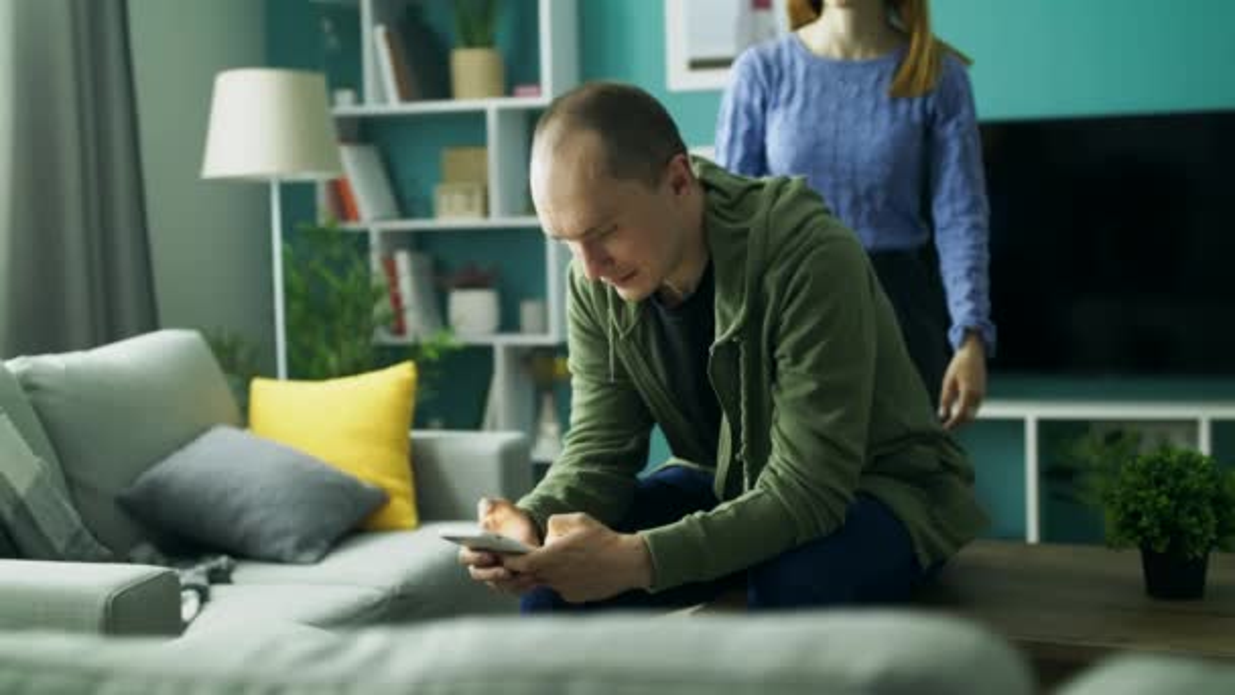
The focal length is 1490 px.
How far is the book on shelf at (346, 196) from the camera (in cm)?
475.8
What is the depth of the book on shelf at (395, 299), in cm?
468.4
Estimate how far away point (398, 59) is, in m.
4.65
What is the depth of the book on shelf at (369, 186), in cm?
476.8
